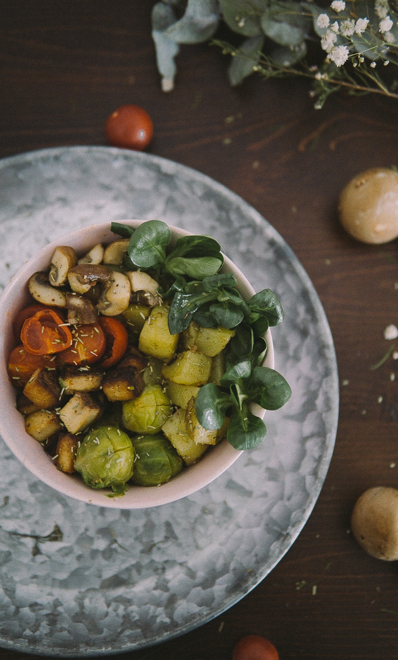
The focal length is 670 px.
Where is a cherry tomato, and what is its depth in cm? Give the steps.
Location: (113, 340)
Endpoints: (113, 316), (113, 365)
Size in pixels = 365 − 316 = 49 px
Actual size ≈ 2.7 cm
Distance from the camera = focal length × actual size ÷ size in pixels = 670 × 2.7 ÷ 49 = 36.9 cm
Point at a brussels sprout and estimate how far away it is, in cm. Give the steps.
Location: (105, 459)
Endpoints: (101, 426), (114, 492)
Size in pixels = √((114 − 101)² + (492 − 426)²) = 67 px
Actual size ≈ 3.7 cm
Distance from the camera = focal length × actual size ÷ size in pixels = 670 × 3.7 ÷ 67 = 37.0 cm
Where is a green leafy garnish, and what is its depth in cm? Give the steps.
Location: (215, 311)
Endpoints: (157, 220), (264, 436)
Size in pixels = √((264 − 157)² + (436 − 220)²) = 241 px
Actual size ≈ 13.1 cm
Distance from the camera = focal length × actual size ÷ size in pixels = 670 × 13.1 ÷ 241 = 36.4 cm
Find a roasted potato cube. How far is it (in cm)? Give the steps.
Location: (182, 438)
Endpoints: (170, 417), (195, 461)
Size in pixels = √((195 − 170)² + (461 − 417)²) = 51 px
Actual size ≈ 2.9 cm
Distance from the camera = focal length × actual size ÷ size in pixels = 670 × 2.9 ÷ 51 = 38.1 cm
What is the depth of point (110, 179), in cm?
47.1
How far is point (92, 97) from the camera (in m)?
0.52
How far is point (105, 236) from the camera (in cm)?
38.8
